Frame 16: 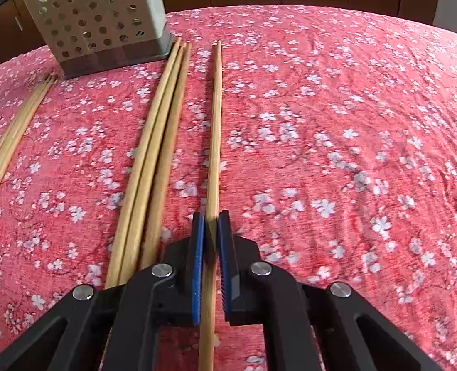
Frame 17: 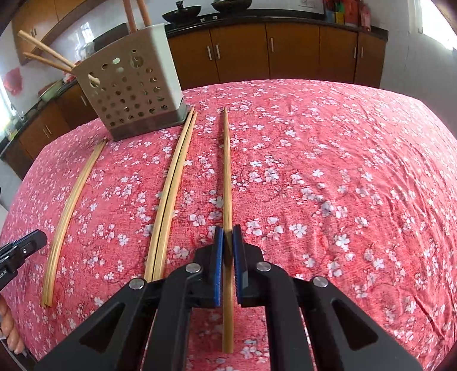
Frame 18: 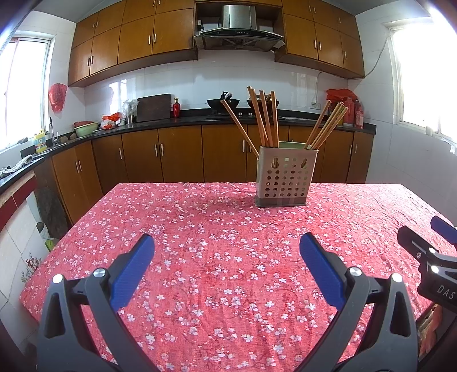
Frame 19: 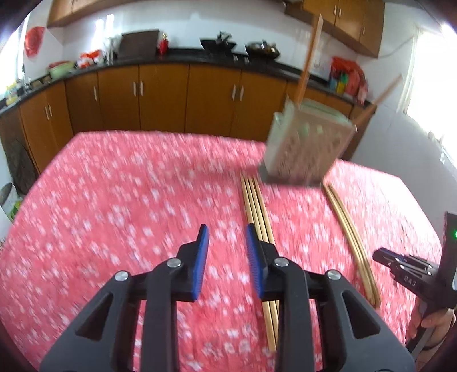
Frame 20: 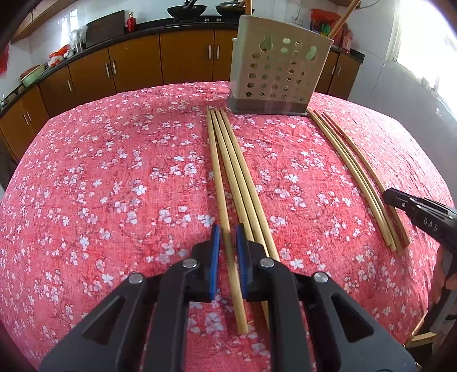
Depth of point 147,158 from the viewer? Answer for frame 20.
0.170 m
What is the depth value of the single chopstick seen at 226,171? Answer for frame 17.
0.164 m
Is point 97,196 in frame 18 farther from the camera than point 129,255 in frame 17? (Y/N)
Y
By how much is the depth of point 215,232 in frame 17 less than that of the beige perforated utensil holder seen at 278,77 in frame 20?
0.086 m
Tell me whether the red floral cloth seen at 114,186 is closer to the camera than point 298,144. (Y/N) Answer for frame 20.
Y
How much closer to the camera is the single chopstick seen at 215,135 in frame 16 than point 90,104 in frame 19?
0.837 m
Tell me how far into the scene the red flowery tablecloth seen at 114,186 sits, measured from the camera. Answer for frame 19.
0.228 m
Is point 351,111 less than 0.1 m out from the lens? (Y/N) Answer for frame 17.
N
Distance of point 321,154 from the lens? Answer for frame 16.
0.150 m
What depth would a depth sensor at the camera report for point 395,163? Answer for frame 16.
0.142 m
